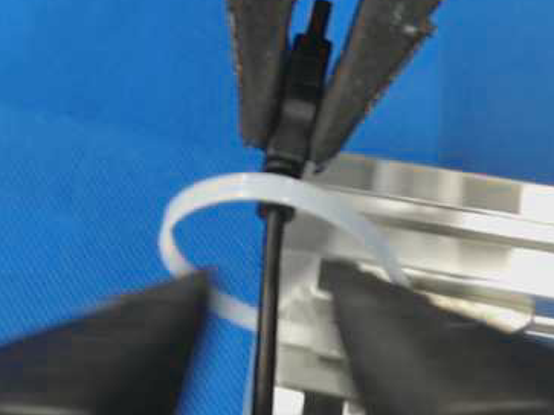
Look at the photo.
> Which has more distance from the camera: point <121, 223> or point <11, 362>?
point <121, 223>
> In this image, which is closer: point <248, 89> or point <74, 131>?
point <248, 89>
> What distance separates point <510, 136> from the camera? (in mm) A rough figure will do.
243 mm
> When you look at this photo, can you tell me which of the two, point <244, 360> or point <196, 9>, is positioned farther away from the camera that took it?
point <196, 9>
